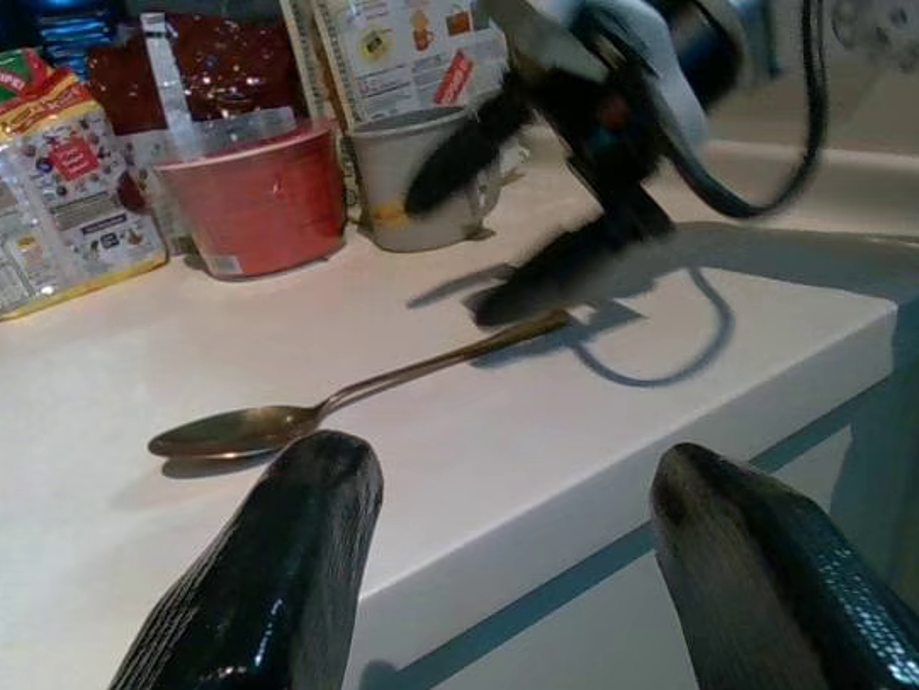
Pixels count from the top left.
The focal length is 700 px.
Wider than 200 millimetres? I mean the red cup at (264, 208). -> No
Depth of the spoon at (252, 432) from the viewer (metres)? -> It's 0.278 metres away.
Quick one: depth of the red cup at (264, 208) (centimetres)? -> Its depth is about 44.9 centimetres.
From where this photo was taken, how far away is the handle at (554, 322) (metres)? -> Around 0.328 metres.
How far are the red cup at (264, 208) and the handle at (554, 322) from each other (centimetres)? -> About 22.7 centimetres apart.
